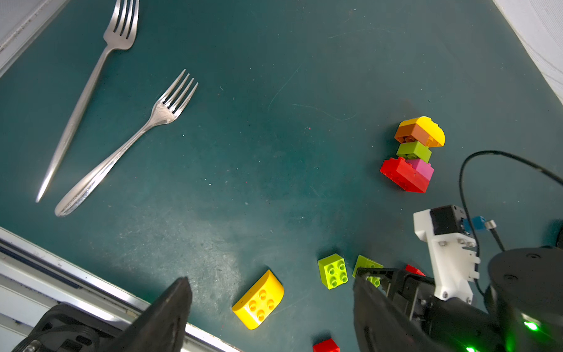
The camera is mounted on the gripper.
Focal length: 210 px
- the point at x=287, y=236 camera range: 11in
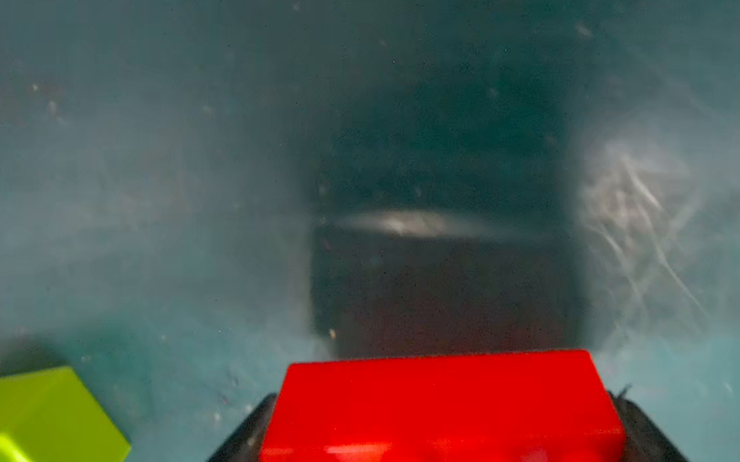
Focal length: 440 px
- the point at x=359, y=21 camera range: 3in
